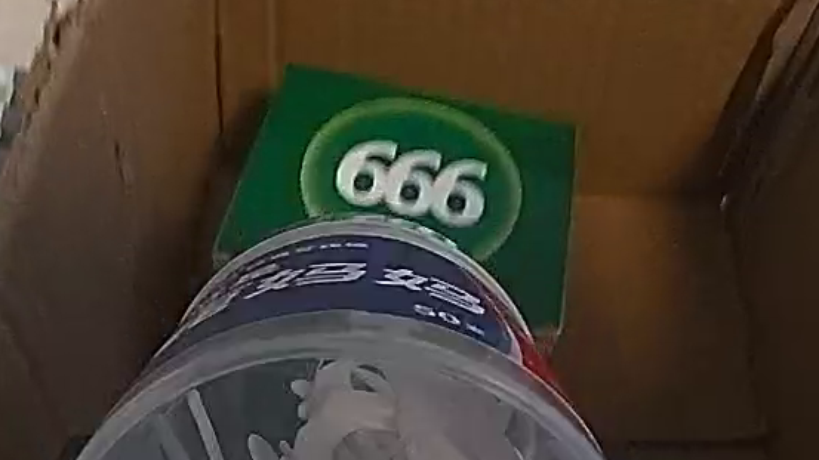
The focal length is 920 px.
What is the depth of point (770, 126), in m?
0.302
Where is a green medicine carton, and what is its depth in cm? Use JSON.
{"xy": [341, 148], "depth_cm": 25.2}
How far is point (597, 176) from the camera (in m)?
0.335
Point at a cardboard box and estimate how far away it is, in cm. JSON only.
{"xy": [686, 14], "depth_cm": 27.0}
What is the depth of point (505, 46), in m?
0.285
